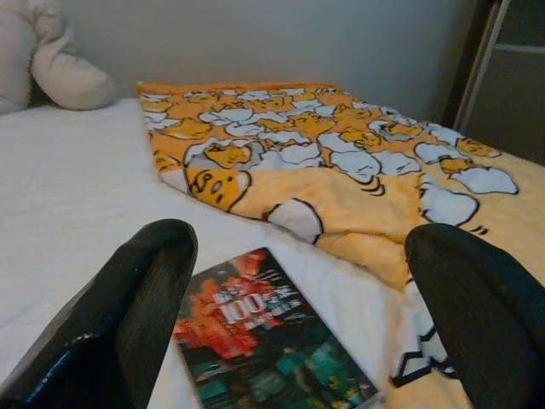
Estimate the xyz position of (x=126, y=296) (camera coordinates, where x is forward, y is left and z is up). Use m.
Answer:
(0.063, 0.027, -0.017)

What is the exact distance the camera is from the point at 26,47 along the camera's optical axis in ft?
3.018

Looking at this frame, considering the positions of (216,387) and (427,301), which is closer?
(427,301)

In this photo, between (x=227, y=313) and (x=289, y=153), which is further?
(x=289, y=153)

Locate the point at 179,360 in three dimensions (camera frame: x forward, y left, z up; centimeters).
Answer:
(32.2, 8.8, -14.3)

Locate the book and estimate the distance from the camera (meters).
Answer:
[273,349], 0.324 meters

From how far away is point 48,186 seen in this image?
0.604 m

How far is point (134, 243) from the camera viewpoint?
81mm

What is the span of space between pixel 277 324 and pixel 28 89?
103.2 cm

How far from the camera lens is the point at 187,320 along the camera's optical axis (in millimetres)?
345

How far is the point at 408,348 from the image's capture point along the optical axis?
1.029ft

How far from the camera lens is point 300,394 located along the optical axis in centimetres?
29.4

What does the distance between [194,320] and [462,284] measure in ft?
1.016

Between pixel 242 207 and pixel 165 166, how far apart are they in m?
0.198

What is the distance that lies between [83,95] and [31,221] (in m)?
0.593

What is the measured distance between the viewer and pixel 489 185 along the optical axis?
0.638m

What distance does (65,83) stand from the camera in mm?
949

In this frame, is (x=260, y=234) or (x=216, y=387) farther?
(x=260, y=234)
